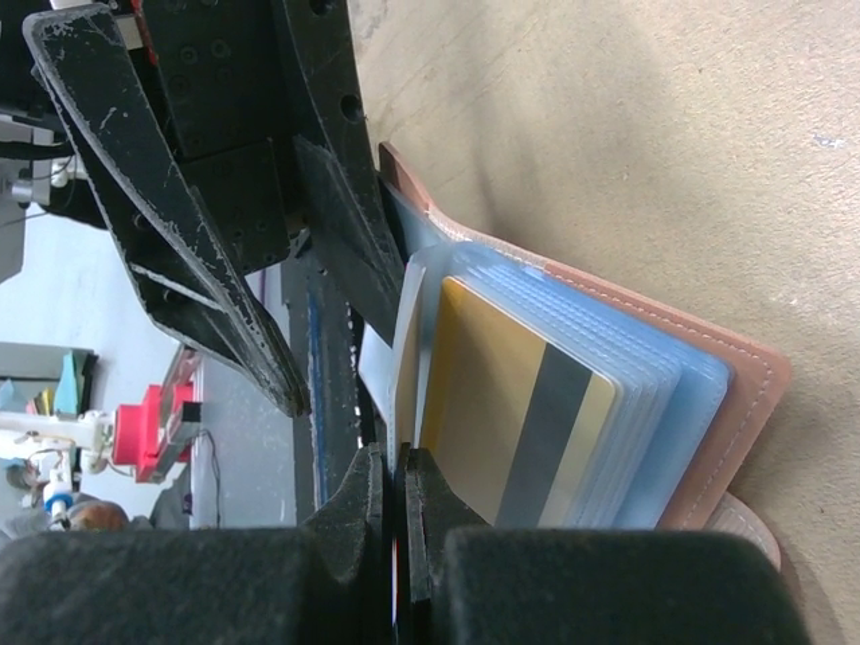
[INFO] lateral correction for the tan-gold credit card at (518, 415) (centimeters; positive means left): -3
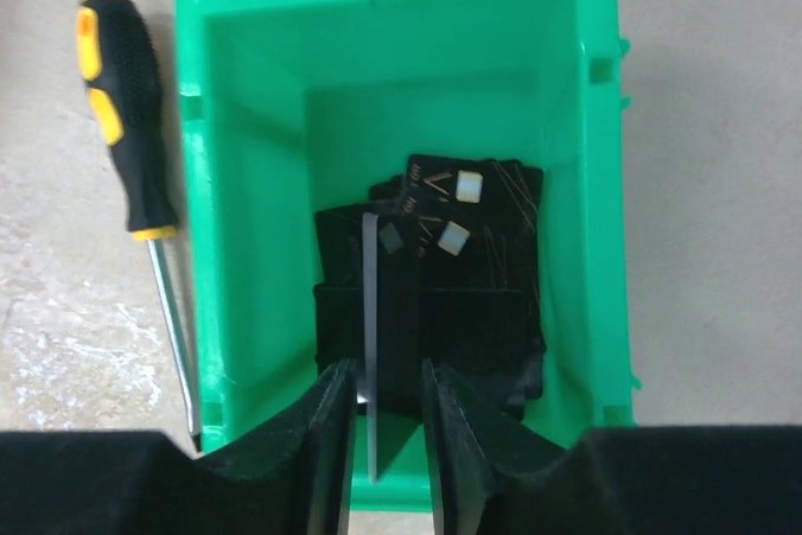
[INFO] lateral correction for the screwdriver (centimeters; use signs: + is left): +11
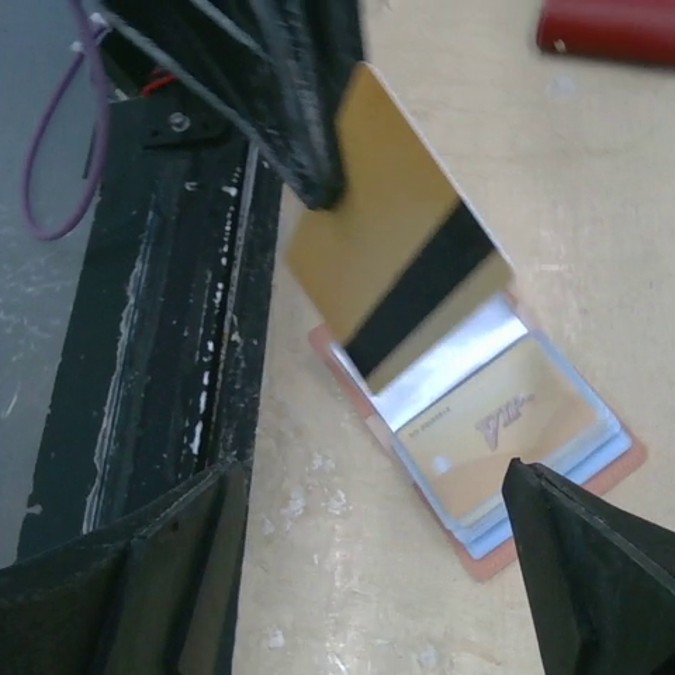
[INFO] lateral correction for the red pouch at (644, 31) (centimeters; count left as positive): -16
